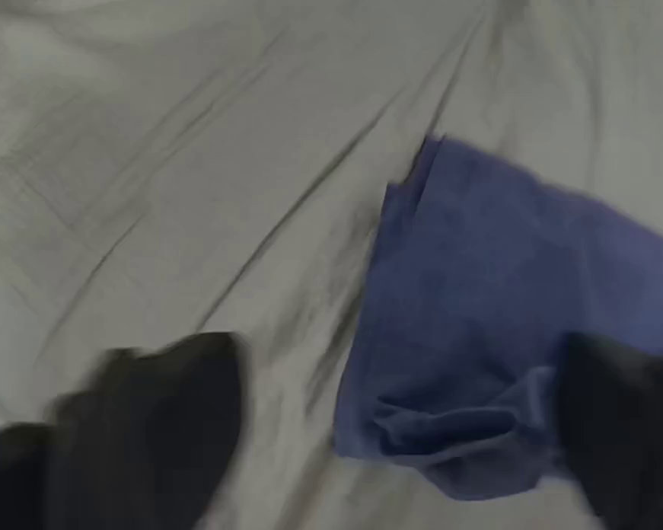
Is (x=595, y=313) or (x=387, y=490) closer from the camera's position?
(x=387, y=490)

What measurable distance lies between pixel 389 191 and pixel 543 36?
19.4 centimetres

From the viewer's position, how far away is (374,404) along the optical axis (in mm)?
181

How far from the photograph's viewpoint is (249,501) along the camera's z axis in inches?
6.63

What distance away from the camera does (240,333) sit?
0.187 m

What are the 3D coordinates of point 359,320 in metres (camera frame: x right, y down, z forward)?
(0.012, 0.025, 0.194)

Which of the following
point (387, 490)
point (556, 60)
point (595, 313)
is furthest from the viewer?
point (556, 60)

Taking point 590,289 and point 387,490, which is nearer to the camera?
point 387,490

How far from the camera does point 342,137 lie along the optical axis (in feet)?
0.731

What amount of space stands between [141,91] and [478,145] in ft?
0.644

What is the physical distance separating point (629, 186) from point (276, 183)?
8.95 inches

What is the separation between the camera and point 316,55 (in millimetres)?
237

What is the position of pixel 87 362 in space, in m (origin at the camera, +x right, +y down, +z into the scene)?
(-0.107, 0.048, 0.175)

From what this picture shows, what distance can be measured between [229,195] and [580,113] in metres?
0.236

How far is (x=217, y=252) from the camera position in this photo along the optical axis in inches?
7.73

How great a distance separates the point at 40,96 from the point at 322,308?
0.654 ft

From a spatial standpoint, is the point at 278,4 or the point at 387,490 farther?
the point at 278,4

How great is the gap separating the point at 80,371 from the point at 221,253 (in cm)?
8.6

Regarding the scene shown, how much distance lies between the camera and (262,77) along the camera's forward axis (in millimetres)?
228

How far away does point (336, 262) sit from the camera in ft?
0.662

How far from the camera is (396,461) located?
177mm

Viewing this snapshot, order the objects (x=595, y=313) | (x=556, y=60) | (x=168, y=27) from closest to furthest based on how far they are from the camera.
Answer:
(x=595, y=313) < (x=168, y=27) < (x=556, y=60)

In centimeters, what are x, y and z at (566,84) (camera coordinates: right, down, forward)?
(16.8, -12.3, 25.8)
